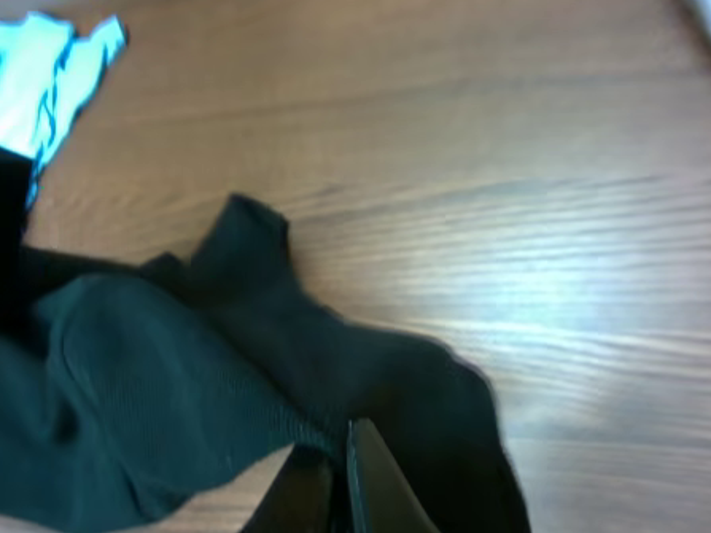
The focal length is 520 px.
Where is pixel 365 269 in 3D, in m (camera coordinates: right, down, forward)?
(0.008, 0.003, 0.462)

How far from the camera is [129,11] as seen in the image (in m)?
0.63

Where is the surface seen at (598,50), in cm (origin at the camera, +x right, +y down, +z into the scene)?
(20.2, -18.0, 43.0)

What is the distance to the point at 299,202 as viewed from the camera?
0.50m

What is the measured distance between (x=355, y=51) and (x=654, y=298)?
346mm

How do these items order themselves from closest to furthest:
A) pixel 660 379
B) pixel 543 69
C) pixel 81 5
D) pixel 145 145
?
1. pixel 660 379
2. pixel 543 69
3. pixel 145 145
4. pixel 81 5

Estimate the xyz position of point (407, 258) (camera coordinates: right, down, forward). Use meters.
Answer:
(0.045, -0.007, 0.451)

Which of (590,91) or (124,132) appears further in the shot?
(124,132)

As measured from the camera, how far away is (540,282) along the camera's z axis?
0.41 metres

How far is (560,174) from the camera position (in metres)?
0.42

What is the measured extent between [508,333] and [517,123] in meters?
0.18

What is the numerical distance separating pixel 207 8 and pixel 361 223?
33.5 cm

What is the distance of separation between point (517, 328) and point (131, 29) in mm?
571

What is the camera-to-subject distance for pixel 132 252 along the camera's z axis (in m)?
0.55

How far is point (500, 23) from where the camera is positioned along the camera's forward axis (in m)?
0.46

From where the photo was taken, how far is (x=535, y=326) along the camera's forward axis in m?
0.41

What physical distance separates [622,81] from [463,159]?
5.45 inches

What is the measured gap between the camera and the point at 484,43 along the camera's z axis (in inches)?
18.28

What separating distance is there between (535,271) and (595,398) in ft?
0.34

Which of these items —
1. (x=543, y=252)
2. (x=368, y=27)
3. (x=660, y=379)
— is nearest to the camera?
(x=660, y=379)

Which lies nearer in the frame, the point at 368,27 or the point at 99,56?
the point at 368,27

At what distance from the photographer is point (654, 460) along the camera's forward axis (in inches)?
14.39

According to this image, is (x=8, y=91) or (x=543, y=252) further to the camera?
(x=8, y=91)
